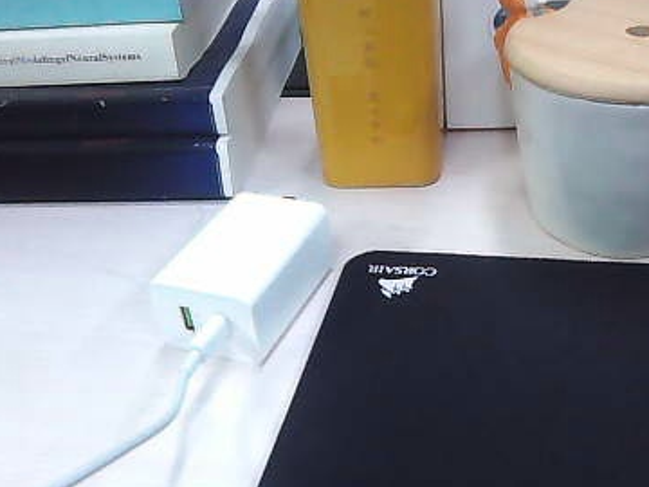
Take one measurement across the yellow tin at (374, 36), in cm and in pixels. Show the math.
True size ≈ 6.1 cm
Edge pixels: (303, 39), (440, 34)
Size in pixels = √((440 − 303)² + (39 − 34)²) = 137 px
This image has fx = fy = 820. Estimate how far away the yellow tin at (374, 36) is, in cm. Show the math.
Distance from the camera = focal length × true size / size in pixels = 820 × 6.1 / 137 = 36.5 cm
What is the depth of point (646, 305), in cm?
31.0
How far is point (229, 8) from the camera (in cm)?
46.2
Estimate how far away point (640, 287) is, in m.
0.32
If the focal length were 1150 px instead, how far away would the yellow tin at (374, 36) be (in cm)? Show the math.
Distance from the camera = focal length × true size / size in pixels = 1150 × 6.1 / 137 = 51.2 cm
